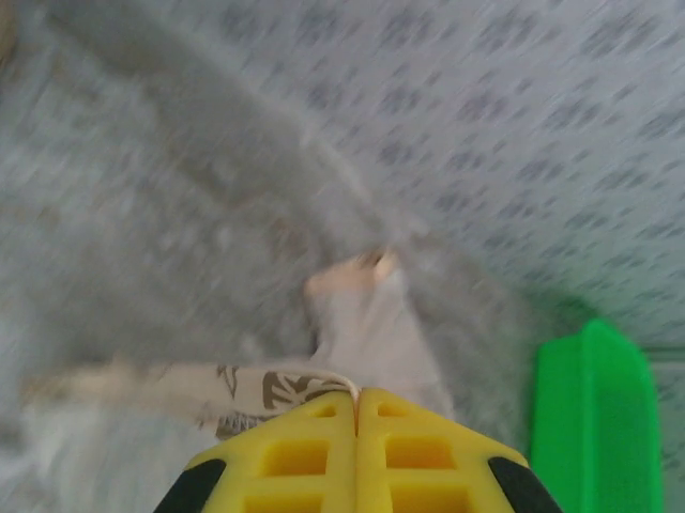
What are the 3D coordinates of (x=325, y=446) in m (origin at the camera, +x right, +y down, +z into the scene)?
(-0.004, 0.031, 0.069)

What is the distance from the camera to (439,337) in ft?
1.872

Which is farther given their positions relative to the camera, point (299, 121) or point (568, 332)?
point (568, 332)

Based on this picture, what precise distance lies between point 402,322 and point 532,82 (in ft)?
0.995

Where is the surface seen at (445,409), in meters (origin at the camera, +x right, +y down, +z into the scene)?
(0.129, 0.201, 0.551)

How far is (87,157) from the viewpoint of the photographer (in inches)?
13.67

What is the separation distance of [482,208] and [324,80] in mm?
275

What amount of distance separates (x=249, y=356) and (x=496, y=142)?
0.351m

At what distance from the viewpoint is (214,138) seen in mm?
422

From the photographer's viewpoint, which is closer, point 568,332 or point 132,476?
point 132,476

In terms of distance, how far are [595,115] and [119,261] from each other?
1.507 feet

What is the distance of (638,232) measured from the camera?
1.755ft

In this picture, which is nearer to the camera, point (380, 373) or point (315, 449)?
point (315, 449)

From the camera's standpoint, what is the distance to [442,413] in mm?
546

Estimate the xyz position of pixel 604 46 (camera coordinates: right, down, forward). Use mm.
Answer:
(214, -176, 347)

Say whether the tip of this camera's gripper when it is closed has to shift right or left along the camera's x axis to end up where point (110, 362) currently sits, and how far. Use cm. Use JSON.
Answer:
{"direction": "left", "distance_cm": 19.0}

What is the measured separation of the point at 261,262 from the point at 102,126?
0.607 feet

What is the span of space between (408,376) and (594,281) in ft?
1.191

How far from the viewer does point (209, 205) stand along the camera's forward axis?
1.330 ft

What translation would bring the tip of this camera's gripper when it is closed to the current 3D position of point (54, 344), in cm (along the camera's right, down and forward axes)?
(-22.1, 3.1, 21.8)

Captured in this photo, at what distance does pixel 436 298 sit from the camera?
0.582 m

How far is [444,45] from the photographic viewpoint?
38.6cm

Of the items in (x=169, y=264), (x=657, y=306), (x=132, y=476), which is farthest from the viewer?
(x=657, y=306)

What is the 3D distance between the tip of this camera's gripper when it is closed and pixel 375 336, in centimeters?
41.5

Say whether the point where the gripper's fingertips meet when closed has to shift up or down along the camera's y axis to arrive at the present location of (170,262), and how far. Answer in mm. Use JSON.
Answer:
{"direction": "up", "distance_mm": 30}

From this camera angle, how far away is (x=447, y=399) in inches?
22.01

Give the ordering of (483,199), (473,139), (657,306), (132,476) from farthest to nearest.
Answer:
(657,306) → (483,199) → (473,139) → (132,476)
